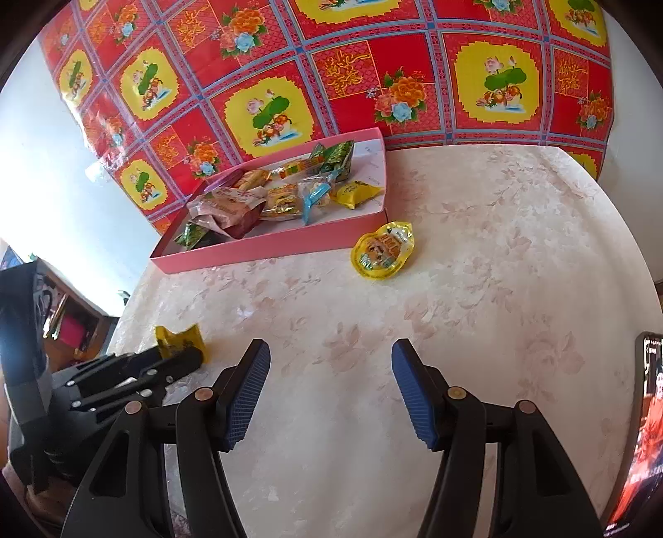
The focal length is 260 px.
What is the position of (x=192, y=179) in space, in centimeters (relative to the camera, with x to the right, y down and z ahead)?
(-23.5, -16.4, 36.1)

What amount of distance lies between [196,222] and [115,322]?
5.442ft

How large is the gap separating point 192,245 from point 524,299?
301mm

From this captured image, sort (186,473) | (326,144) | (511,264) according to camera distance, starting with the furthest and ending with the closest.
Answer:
(326,144) > (511,264) > (186,473)

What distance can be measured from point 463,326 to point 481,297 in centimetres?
2.4

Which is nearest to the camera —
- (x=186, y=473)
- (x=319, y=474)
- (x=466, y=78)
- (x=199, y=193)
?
(x=186, y=473)

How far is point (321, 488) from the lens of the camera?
10.5 centimetres

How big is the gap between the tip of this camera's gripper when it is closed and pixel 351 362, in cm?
2.6

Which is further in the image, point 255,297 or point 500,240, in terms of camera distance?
point 255,297

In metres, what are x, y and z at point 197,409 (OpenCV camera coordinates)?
(-0.042, 0.041, 0.064)

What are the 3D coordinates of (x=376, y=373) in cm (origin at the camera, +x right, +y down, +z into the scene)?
(2.6, 5.6, 13.9)

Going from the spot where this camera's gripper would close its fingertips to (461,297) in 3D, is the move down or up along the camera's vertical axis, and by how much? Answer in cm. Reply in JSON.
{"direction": "up", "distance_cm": 2.3}

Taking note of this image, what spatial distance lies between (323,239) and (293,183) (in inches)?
3.64

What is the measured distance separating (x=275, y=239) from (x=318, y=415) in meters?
0.14

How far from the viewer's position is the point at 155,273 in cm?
29.0

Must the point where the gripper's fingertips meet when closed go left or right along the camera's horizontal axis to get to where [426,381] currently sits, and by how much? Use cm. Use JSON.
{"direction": "right", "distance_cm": 3.2}

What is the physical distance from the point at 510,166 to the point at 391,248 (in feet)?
0.62

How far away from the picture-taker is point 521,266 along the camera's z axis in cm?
14.6

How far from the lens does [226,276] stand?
9.20 inches

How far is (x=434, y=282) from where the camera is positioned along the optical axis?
0.534ft

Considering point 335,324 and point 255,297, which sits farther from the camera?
point 255,297

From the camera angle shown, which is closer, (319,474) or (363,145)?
(319,474)

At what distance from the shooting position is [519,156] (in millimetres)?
215

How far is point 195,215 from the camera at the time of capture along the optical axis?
228 millimetres

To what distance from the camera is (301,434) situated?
129 mm

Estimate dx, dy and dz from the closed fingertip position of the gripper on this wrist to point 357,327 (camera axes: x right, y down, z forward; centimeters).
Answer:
(1.5, -0.4, 3.2)

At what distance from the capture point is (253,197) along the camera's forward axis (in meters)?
0.25
